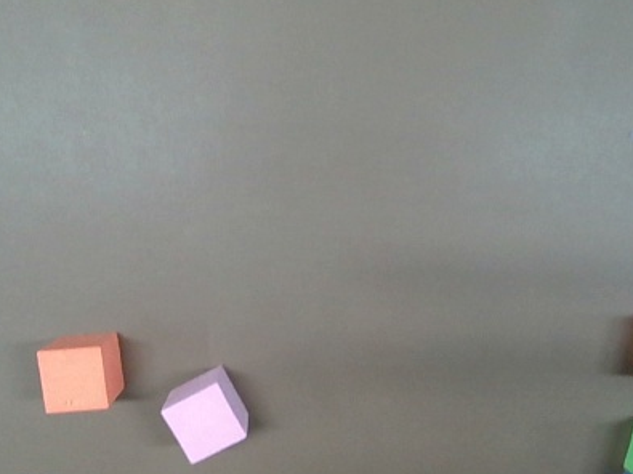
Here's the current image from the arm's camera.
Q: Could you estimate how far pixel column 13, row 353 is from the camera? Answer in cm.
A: About 60.7 centimetres from the camera.
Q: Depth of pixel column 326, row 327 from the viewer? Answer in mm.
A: That's 628 millimetres.
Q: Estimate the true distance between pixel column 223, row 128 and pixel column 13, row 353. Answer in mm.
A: 312 millimetres or so.
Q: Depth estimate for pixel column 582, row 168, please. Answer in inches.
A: That's 25.0 inches.
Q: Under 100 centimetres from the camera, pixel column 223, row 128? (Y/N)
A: Y
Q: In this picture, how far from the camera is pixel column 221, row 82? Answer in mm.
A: Roughly 602 millimetres.
